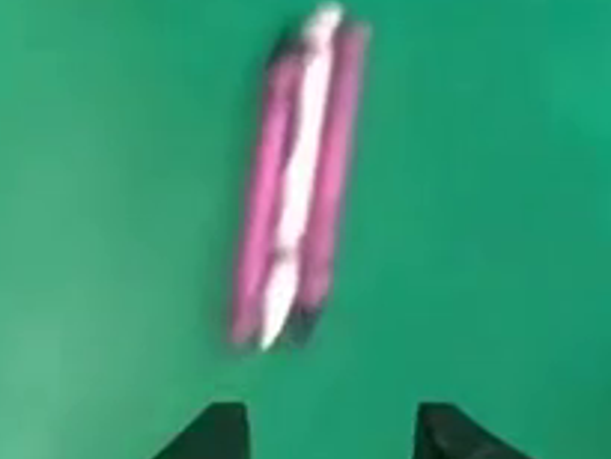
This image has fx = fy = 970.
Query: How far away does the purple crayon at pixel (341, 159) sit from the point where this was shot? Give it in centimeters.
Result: Its depth is about 27.1 cm.
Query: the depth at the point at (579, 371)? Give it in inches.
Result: Its depth is about 10.8 in.
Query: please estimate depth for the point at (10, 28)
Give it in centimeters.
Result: I'd say 27.5 cm.
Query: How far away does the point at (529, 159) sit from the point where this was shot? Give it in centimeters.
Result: About 28.3 cm from the camera.
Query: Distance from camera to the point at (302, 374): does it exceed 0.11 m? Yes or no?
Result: yes
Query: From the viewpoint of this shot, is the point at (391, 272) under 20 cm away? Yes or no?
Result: no
